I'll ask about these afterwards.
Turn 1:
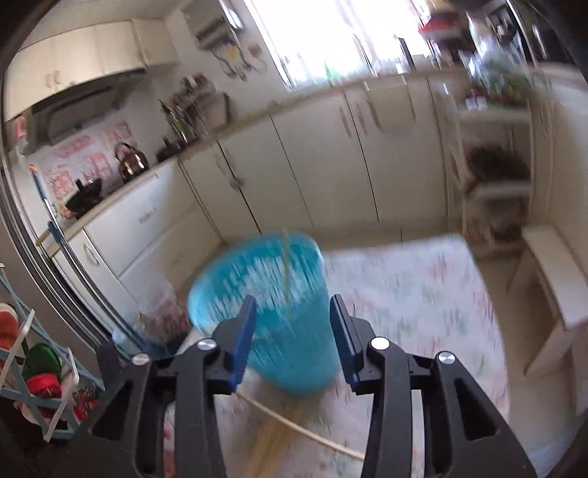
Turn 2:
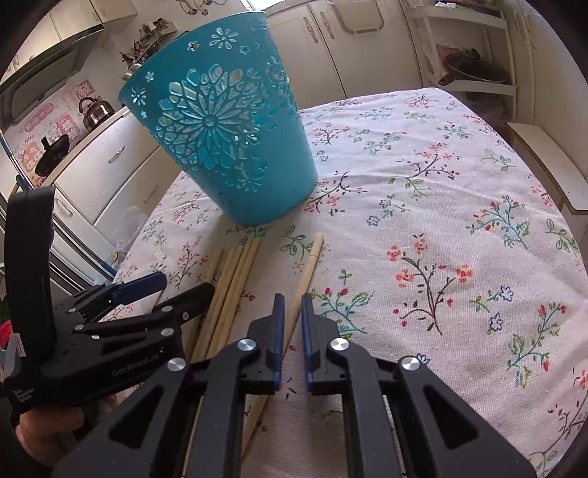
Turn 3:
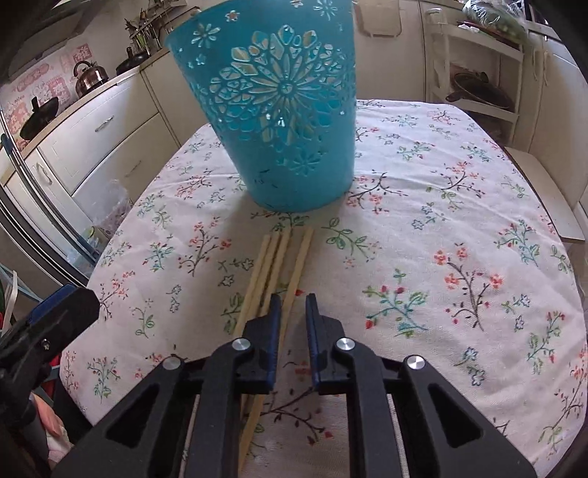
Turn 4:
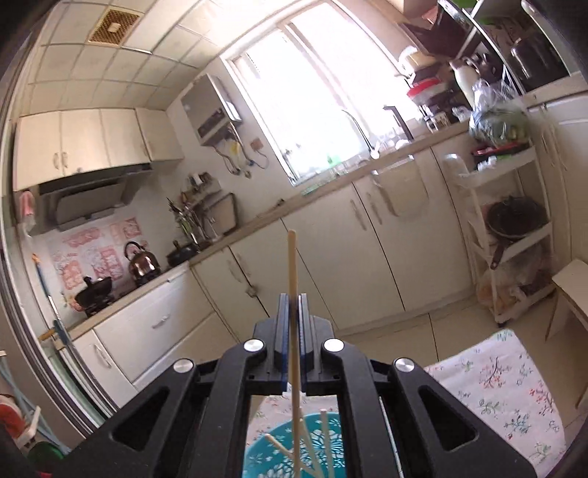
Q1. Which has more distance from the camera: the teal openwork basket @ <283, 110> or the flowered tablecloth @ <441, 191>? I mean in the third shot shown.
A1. The flowered tablecloth lies farther out.

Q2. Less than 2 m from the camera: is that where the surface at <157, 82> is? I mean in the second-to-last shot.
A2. yep

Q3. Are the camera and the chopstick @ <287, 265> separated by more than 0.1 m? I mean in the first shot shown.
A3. yep

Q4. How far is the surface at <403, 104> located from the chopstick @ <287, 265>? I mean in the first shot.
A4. Around 0.779 m.

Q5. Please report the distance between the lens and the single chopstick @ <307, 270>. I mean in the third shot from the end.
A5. About 0.146 m.

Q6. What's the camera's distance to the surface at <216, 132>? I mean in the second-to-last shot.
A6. The surface at <216, 132> sits about 0.142 m away.

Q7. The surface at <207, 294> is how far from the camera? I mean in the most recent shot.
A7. The camera is 1.433 m from the surface at <207, 294>.

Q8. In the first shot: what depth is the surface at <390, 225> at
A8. Roughly 1.111 m from the viewpoint.

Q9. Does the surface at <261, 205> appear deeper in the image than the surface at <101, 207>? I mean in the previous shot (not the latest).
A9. nope

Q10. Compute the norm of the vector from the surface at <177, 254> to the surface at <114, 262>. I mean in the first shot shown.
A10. My estimate is 0.428 m.

